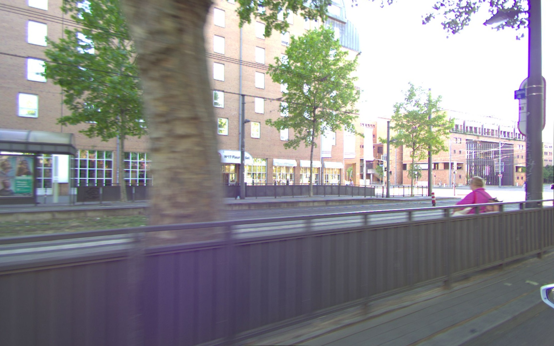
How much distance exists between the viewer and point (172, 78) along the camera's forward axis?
2763 mm

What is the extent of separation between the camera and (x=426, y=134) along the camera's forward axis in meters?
26.4

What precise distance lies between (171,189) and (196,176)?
265 mm

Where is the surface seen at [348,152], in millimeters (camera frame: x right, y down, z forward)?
(8176, -2574, 33255)

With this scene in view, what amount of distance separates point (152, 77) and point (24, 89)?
2711 centimetres

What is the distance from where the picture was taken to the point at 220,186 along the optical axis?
3138 millimetres

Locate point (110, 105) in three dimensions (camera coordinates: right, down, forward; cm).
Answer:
(-786, -311, 1323)

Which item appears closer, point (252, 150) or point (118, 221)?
point (118, 221)

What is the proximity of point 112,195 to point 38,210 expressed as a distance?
13.3ft

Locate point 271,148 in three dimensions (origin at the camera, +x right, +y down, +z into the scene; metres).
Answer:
(-0.86, -3.02, 33.37)

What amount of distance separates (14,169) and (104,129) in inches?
180

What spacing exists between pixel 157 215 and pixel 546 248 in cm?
1147

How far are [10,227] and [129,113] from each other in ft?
23.8

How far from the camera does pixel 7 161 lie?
1229 centimetres

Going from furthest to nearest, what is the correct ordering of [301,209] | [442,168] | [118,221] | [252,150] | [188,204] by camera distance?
[442,168] > [252,150] > [301,209] > [118,221] > [188,204]

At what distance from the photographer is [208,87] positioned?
319 centimetres

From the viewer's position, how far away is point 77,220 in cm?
992

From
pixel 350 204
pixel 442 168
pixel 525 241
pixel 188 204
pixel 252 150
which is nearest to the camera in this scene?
pixel 188 204

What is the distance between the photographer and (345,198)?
18.0m

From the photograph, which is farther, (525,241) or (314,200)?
(314,200)

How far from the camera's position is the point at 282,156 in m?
34.1

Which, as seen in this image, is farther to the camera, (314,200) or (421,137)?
(421,137)

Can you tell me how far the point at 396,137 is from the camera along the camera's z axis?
27111mm
